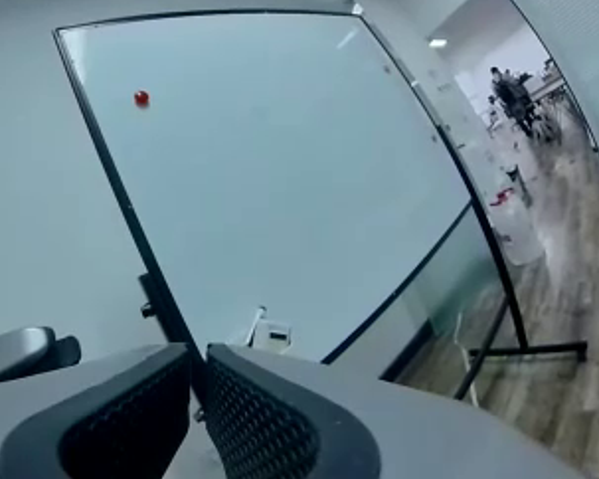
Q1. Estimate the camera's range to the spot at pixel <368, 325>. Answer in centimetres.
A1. 71.5

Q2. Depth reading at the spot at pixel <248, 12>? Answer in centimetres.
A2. 72.0

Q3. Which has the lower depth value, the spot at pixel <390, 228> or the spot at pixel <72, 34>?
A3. spot at pixel <72, 34>

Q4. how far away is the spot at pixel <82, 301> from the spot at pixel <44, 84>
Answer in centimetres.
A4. 104.8

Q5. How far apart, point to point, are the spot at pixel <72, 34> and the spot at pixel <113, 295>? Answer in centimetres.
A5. 96.4

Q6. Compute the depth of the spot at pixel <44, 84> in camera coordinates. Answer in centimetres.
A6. 92.6

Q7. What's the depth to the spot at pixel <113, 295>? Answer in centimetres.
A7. 103.8

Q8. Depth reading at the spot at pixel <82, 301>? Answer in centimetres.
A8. 96.1

